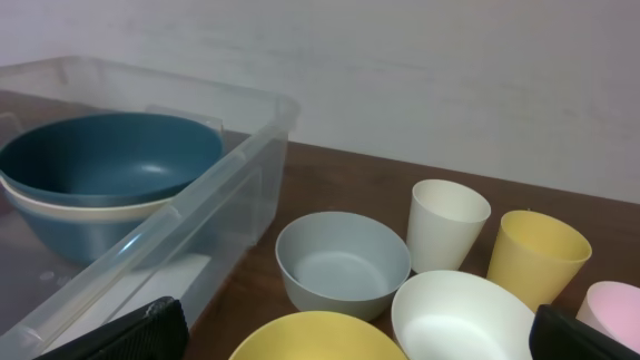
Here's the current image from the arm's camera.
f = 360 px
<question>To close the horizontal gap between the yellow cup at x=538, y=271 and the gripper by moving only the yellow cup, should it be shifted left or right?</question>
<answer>Left.</answer>
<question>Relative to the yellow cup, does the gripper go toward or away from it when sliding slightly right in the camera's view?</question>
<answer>Toward.</answer>
